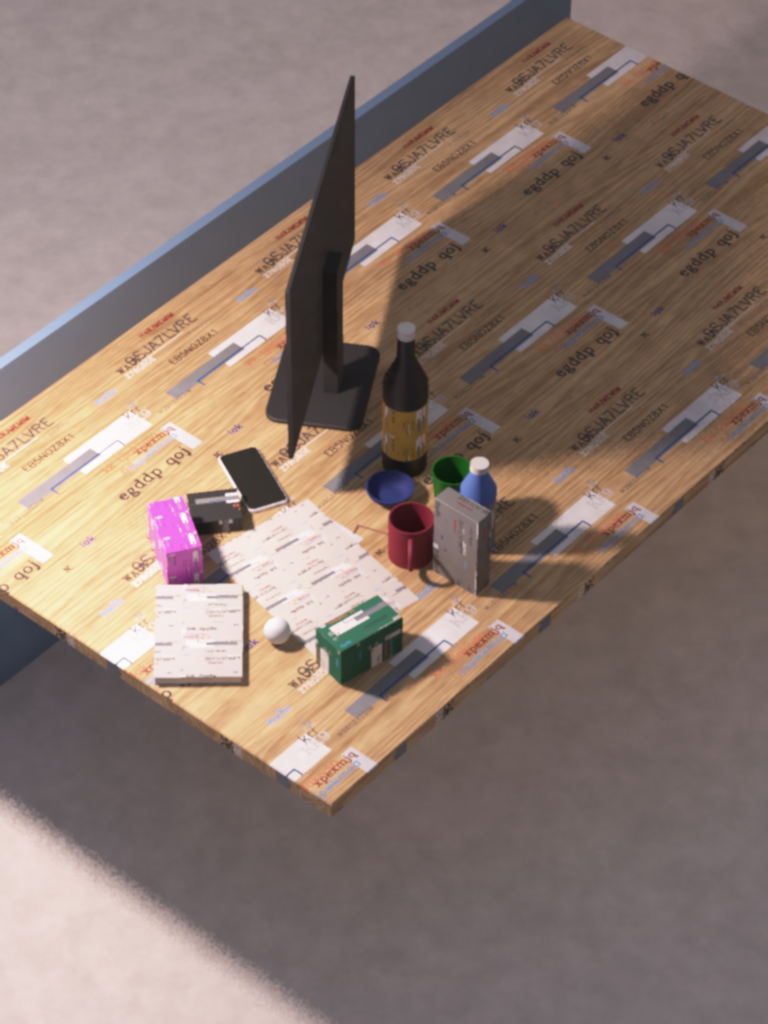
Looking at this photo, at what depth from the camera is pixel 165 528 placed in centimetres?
513.2

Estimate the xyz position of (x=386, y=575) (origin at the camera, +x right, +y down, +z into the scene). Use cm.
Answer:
(0.4, 10.3, 517.1)

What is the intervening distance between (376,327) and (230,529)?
573 millimetres

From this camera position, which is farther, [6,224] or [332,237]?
[6,224]

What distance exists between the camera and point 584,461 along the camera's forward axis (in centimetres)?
537.0

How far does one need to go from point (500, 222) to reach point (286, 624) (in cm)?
112.7

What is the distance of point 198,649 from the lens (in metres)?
5.026

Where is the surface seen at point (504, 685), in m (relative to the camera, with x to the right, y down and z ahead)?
(0.221, 0.319, 5.828)

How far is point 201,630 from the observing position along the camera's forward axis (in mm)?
5056

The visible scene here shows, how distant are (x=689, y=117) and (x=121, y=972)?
1.977 meters

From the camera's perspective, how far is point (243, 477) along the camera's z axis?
532.5 centimetres

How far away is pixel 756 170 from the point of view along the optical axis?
5.949m

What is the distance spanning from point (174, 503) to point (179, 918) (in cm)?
75.5

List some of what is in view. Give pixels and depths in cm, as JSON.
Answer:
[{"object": "monitor", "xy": [317, 308], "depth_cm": 529.8}, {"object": "box", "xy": [175, 541], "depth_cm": 511.1}]

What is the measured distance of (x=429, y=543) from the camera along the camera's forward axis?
16.930 ft

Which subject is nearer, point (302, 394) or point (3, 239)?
point (302, 394)

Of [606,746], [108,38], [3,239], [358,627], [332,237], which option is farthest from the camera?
[108,38]

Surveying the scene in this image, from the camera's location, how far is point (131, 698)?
5.799m
